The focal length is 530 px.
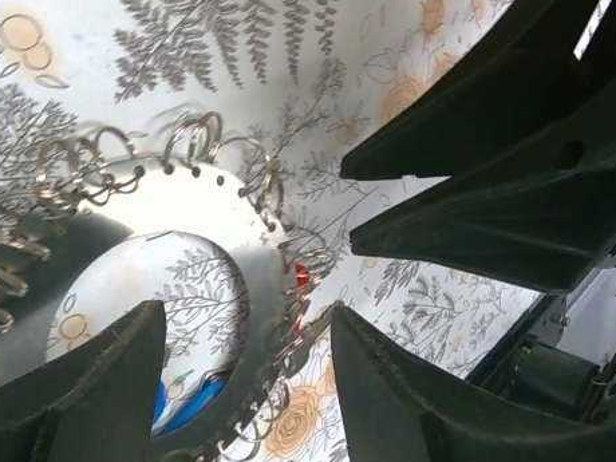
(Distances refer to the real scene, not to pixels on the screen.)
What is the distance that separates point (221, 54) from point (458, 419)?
0.16 m

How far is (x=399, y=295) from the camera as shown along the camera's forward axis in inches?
12.93

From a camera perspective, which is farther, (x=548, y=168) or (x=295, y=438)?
(x=295, y=438)

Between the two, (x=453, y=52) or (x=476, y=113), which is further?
(x=453, y=52)

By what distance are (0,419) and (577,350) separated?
2.308 feet

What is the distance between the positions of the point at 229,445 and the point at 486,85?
0.19 m

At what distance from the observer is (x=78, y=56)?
0.16 m

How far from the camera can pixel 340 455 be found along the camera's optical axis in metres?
0.32

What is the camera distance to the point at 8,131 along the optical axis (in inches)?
5.79

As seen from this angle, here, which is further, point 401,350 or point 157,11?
point 157,11

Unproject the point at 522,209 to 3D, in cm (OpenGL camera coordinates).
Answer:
(7.1, 0.7, -18.4)

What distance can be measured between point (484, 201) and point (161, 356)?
115 millimetres

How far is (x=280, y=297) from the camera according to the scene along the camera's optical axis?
0.24m

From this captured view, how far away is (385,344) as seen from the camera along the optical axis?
109 millimetres

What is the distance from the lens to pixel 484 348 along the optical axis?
44.6 cm

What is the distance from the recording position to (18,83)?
0.15 m

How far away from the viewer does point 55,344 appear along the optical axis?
0.557 ft

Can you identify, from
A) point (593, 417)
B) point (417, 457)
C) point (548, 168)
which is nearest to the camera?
point (417, 457)

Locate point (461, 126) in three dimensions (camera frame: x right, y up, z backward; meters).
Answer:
(0.059, 0.040, -0.213)

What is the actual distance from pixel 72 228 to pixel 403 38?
0.624ft

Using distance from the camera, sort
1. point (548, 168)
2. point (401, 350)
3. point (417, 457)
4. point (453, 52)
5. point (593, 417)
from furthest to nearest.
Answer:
point (593, 417), point (453, 52), point (548, 168), point (401, 350), point (417, 457)

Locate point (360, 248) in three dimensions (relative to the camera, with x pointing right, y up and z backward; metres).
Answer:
(0.020, -0.007, -0.202)

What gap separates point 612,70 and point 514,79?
30 mm
